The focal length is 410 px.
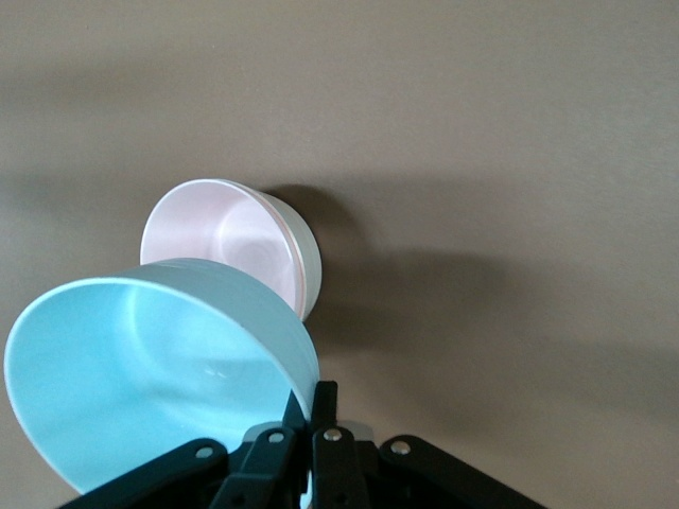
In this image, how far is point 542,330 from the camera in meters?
0.226

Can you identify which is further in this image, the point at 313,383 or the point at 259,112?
the point at 259,112

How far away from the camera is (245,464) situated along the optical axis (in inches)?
4.09

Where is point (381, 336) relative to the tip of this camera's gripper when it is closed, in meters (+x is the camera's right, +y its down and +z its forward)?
(0.036, -0.008, 0.099)

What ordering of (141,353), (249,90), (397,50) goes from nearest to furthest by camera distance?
(141,353) → (397,50) → (249,90)

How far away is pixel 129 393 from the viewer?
174 mm

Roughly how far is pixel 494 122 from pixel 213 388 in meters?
0.194

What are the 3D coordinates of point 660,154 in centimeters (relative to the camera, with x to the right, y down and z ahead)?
(15.0, -4.8, 19.2)

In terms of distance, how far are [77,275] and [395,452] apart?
0.350 metres

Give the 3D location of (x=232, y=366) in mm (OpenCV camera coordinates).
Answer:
(-48, 48, 180)

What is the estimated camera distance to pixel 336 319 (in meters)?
0.272

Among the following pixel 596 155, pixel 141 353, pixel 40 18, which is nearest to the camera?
pixel 141 353

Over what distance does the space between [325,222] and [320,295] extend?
49mm

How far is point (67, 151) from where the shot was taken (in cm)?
33.7

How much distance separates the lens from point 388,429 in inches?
10.77

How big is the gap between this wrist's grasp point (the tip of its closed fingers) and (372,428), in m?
0.130

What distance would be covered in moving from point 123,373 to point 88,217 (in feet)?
0.723

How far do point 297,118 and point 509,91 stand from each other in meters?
0.124

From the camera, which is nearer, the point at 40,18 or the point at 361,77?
the point at 361,77

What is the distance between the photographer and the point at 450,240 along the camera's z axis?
9.34 inches

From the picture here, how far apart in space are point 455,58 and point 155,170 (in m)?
0.223

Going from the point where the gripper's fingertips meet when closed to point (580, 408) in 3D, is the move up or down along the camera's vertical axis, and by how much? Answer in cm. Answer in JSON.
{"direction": "down", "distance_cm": 2.5}

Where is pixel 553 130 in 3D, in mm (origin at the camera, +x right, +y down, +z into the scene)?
(108, -64, 208)

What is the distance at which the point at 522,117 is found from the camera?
0.696 ft

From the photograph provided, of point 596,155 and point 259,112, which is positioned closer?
point 596,155

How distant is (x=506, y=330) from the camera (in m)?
0.234

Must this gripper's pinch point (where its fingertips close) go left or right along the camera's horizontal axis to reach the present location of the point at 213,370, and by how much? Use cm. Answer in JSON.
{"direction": "left", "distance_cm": 4.6}
